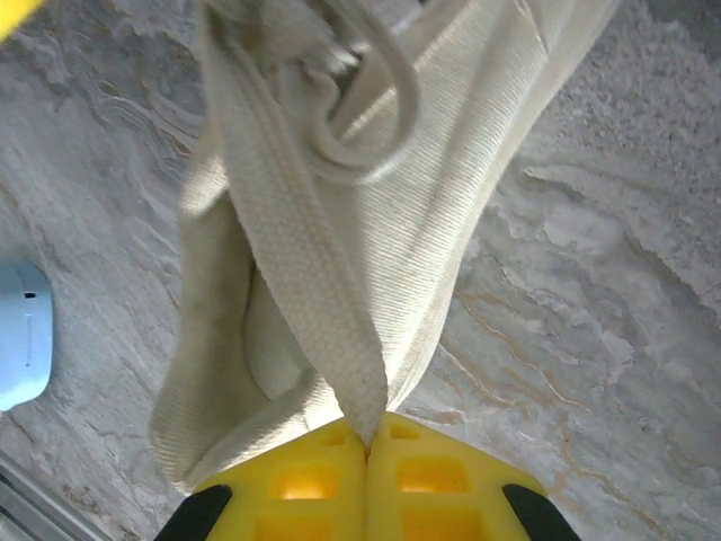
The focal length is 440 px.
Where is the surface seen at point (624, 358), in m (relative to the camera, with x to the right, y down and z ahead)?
(0.091, 0.031, 0.151)

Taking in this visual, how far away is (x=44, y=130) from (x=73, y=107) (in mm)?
28

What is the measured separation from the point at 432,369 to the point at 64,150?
22.7 cm

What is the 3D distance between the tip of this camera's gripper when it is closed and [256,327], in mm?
54

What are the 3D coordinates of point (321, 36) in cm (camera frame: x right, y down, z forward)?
(-0.8, -4.8, 9.0)

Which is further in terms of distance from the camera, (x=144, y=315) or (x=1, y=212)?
(x=1, y=212)

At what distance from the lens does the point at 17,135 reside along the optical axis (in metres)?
0.251

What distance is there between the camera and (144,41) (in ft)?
0.674

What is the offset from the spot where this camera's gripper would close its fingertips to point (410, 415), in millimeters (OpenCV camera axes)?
(20, 26, 94)

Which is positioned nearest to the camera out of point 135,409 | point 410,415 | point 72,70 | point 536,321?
point 536,321

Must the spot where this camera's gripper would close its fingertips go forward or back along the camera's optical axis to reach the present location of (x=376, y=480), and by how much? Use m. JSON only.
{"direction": "back", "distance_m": 0.028}

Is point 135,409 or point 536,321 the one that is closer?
point 536,321

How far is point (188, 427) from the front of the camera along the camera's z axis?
0.119 metres

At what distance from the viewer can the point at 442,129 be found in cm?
10.4

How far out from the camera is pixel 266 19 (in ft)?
0.290

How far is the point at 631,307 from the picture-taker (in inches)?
5.82

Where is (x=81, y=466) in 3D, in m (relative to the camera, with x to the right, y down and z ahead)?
(-0.184, 0.128, 0.285)

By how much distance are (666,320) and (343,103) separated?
0.128 m

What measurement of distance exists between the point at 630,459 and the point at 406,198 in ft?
0.431

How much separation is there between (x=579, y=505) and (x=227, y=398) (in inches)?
5.46

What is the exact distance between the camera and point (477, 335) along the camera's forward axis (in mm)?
170

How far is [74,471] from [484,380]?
28.1 centimetres

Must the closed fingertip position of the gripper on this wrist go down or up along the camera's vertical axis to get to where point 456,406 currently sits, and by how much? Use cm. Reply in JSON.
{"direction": "down", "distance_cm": 2.0}

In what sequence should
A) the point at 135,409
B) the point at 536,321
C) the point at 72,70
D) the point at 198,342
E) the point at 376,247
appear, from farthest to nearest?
the point at 135,409 > the point at 72,70 > the point at 536,321 > the point at 198,342 > the point at 376,247

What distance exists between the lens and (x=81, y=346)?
0.862 feet

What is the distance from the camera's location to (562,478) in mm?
167

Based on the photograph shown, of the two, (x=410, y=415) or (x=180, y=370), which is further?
(x=410, y=415)
